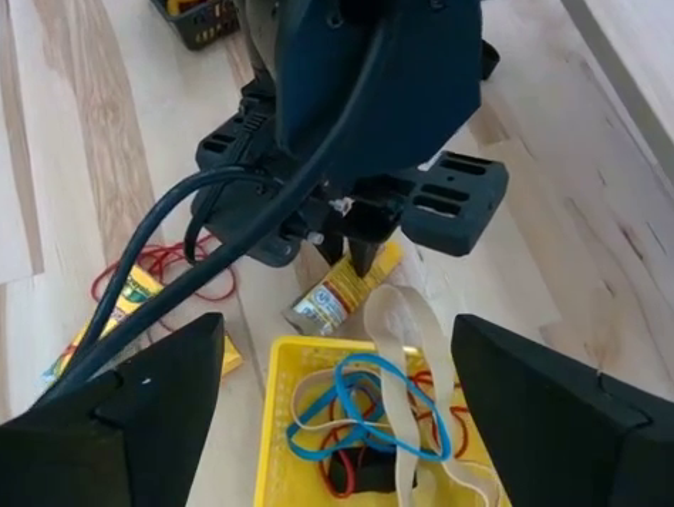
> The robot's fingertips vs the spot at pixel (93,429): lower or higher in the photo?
higher
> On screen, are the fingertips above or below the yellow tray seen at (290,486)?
above
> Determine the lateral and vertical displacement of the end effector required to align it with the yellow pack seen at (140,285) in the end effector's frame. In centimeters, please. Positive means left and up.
(+11.7, -7.6)
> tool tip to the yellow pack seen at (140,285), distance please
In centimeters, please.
23.5
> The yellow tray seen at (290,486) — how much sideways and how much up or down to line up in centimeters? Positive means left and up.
(+1.4, -18.4)
